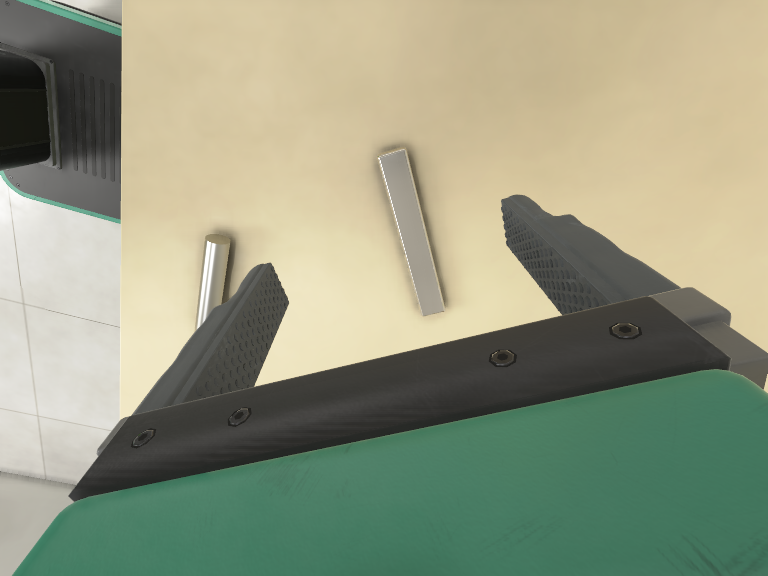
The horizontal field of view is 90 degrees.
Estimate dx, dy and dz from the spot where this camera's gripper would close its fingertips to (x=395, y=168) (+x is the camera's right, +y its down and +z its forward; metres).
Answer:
(0.008, -0.094, 0.169)

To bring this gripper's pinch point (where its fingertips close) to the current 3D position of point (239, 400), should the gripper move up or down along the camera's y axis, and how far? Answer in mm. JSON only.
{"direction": "down", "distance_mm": 39}

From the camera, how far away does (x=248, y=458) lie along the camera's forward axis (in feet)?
0.21

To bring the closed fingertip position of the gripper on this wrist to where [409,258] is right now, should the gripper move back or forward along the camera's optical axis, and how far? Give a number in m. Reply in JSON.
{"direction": "forward", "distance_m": 0.210}

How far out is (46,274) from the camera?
4.554ft

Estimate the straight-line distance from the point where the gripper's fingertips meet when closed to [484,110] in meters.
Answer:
0.23

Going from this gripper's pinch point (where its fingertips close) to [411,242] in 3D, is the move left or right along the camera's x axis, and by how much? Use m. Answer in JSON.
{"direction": "right", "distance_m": 0.026}

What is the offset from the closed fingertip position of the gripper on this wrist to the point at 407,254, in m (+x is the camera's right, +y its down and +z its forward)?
(0.022, -0.018, 0.208)

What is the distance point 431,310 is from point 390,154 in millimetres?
171

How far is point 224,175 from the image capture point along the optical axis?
14.46 inches

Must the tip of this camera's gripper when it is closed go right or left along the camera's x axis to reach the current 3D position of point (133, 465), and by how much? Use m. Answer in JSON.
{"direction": "left", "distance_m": 0.048}

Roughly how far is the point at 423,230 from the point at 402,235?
0.02 m

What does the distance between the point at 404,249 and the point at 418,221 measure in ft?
0.11

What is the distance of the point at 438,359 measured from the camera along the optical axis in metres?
0.07

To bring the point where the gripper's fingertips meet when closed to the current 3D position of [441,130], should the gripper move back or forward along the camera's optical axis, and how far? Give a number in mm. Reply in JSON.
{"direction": "forward", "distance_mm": 165}

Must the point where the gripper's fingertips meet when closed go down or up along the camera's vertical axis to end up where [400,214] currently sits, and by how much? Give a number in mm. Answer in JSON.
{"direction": "up", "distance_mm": 55}

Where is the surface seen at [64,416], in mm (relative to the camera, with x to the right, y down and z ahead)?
(-1422, 572, 1709)

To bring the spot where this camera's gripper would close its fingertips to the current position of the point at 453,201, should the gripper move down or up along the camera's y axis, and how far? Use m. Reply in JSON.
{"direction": "up", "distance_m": 0.069}

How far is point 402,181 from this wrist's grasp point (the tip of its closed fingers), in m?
0.19

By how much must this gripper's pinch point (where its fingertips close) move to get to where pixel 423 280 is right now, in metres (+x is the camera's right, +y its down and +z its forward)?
(0.040, 0.008, 0.222)
